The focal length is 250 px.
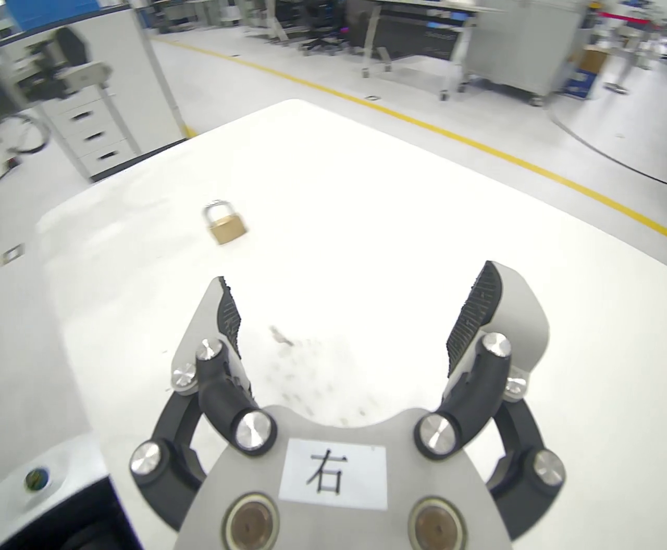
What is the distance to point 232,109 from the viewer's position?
7.931 feet

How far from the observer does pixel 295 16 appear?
3.836 m

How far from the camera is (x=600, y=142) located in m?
1.904

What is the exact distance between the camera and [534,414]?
0.662 feet

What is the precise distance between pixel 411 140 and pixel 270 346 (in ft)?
6.753

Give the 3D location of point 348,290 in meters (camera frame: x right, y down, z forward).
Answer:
(0.013, 0.031, 0.285)

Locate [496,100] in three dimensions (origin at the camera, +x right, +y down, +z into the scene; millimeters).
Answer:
(1532, -1585, 2341)

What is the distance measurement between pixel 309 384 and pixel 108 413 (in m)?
0.198

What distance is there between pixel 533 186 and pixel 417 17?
2256 millimetres

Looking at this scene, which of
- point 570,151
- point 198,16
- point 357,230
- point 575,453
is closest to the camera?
point 575,453

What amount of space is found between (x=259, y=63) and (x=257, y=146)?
403.6 centimetres

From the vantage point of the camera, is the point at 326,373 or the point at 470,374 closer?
the point at 470,374

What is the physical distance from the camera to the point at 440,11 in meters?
2.257

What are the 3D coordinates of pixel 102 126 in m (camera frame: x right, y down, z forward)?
(-1.549, -0.901, 1.503)

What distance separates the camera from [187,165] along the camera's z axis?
470 millimetres

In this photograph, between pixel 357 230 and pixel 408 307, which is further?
pixel 357 230

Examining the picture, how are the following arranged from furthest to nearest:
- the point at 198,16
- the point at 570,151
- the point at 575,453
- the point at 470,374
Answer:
the point at 198,16, the point at 570,151, the point at 575,453, the point at 470,374

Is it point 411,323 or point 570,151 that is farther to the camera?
point 570,151

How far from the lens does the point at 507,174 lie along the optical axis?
5.358 feet

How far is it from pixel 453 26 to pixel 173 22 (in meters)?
4.967

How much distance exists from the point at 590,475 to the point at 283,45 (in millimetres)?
5631

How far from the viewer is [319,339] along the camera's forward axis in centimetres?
25.2

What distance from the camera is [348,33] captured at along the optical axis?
11.288 feet
